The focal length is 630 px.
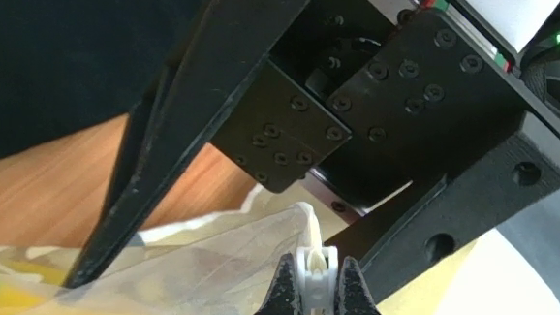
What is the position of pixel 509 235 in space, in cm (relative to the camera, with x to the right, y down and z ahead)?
(17.8, 6.0, 47.5)

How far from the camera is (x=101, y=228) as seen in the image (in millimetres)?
171

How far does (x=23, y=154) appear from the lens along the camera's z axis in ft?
1.44

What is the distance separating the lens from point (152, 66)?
0.51 metres

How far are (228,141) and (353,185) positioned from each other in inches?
1.83

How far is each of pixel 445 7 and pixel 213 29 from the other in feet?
0.20

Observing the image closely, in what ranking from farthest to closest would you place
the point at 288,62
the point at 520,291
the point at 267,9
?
the point at 520,291
the point at 288,62
the point at 267,9

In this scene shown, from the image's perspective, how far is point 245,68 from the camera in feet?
0.55

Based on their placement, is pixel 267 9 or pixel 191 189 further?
pixel 191 189

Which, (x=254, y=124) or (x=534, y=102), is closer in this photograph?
(x=534, y=102)

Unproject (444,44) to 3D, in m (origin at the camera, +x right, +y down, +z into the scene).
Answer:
(0.043, -0.030, 0.165)

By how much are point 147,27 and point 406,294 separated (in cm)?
29.7

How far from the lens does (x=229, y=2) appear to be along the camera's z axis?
163 millimetres

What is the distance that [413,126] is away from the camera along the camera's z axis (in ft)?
0.62

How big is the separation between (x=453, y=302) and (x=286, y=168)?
0.791ft

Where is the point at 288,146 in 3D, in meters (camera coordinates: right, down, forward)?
(0.003, -0.003, 0.214)

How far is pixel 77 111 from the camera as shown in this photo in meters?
0.46

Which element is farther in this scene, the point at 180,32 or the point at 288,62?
the point at 180,32

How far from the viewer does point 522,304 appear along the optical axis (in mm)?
447

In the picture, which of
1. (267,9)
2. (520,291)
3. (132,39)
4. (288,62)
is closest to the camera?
(267,9)

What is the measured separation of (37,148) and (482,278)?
0.32 m

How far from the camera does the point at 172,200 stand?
496 millimetres

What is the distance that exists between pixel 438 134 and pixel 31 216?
32.3cm
